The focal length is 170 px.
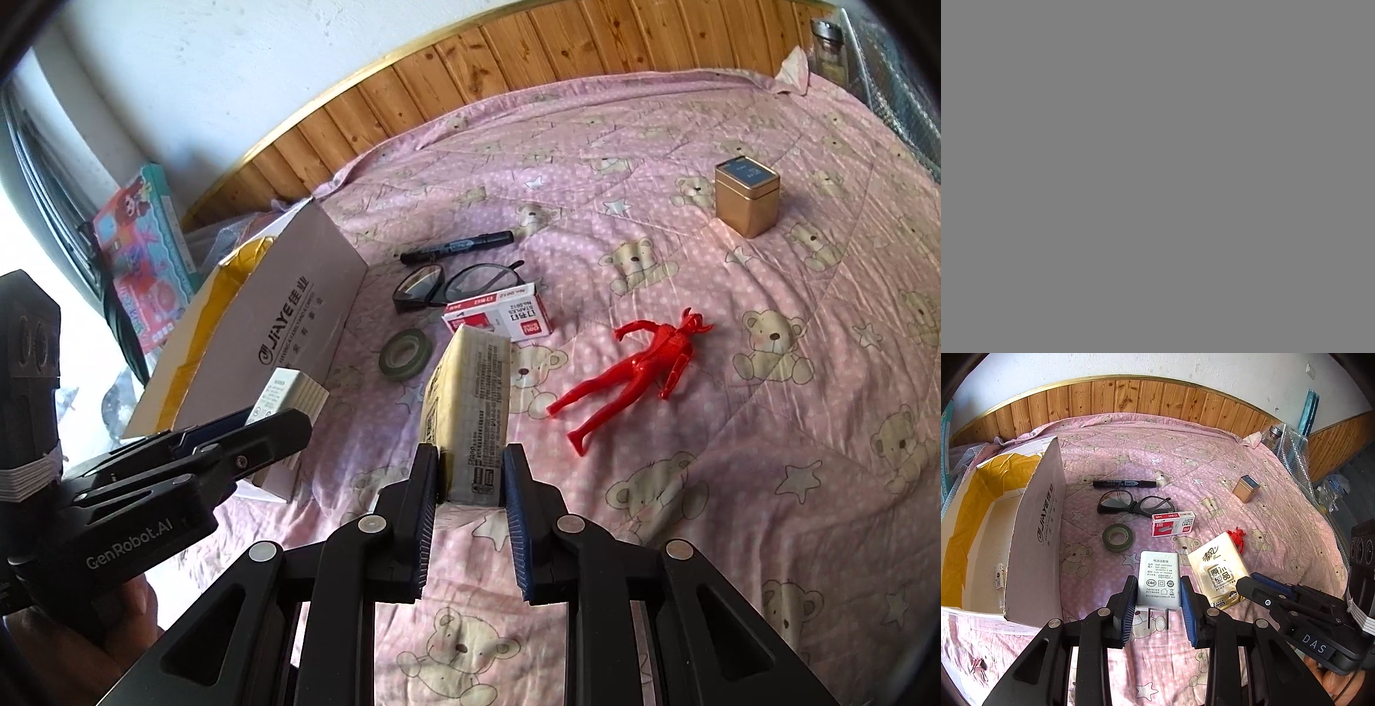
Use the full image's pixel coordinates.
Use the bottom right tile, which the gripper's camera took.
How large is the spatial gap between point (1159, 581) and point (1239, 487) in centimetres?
35.5

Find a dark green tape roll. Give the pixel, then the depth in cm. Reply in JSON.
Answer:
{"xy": [1118, 538], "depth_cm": 25.4}

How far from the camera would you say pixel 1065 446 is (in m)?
0.411

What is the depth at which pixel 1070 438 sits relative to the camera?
0.436m

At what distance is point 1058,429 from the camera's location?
18.57 inches

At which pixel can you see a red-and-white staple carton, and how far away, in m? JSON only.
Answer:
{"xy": [1173, 524], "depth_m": 0.259}

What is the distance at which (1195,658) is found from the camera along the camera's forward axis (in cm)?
16.7

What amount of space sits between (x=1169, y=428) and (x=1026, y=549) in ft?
2.163

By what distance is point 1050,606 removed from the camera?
14.9 cm

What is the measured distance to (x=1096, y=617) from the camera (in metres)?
0.073

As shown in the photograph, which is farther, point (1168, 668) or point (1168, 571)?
point (1168, 668)

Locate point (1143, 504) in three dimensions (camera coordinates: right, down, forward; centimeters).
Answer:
(-2.5, -5.7, 28.4)

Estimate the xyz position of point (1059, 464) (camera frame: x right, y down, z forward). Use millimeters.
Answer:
(-182, -133, 248)

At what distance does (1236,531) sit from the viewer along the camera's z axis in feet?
1.014

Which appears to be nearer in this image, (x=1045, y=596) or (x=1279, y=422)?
(x=1045, y=596)

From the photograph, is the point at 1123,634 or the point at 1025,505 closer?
the point at 1123,634

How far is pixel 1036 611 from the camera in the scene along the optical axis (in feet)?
0.370

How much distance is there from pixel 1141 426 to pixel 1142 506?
0.466 m

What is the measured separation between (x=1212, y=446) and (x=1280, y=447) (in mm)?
472

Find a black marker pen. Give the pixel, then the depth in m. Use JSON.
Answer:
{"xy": [1125, 484], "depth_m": 0.327}

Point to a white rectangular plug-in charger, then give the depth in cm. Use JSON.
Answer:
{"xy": [1159, 580], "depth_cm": 11.1}
